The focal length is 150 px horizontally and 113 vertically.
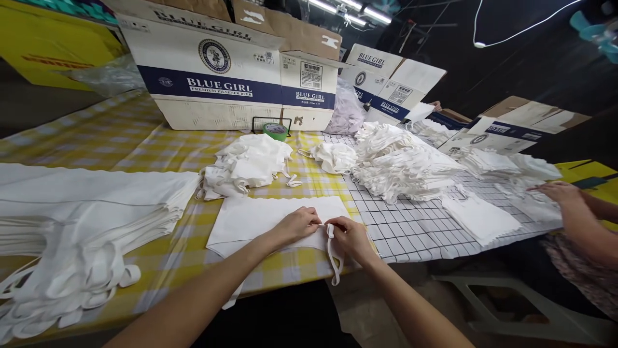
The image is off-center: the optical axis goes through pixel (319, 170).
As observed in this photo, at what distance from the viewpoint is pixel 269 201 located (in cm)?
39.0

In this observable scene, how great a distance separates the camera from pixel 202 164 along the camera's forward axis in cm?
42.8

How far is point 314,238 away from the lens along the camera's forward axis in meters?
0.345

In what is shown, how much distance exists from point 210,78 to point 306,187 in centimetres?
51.5

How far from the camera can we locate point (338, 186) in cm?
50.6

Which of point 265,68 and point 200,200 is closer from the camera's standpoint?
point 200,200

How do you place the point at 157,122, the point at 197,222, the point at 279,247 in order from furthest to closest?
the point at 157,122 > the point at 197,222 > the point at 279,247

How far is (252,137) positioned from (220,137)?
0.166 m

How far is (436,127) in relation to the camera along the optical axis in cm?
131.4

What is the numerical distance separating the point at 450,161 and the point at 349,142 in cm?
43.9

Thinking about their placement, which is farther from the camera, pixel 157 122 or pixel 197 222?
pixel 157 122

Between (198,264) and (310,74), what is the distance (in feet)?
2.576

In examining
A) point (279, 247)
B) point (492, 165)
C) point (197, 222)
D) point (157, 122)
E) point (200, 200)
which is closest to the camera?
point (279, 247)

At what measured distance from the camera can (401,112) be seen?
36.15 inches

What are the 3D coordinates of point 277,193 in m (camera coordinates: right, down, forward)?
(-0.114, 0.084, 0.418)

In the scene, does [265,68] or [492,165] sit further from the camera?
[492,165]

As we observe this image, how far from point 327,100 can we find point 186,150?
0.577 m

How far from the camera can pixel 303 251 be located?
1.057 feet

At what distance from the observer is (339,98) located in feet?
2.316

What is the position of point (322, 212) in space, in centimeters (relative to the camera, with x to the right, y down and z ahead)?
(1.0, 14.7, 39.9)

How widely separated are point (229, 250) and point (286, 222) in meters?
0.124

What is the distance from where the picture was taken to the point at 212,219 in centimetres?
32.0

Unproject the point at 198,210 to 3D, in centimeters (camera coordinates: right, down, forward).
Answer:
(-25.8, 11.4, 32.7)
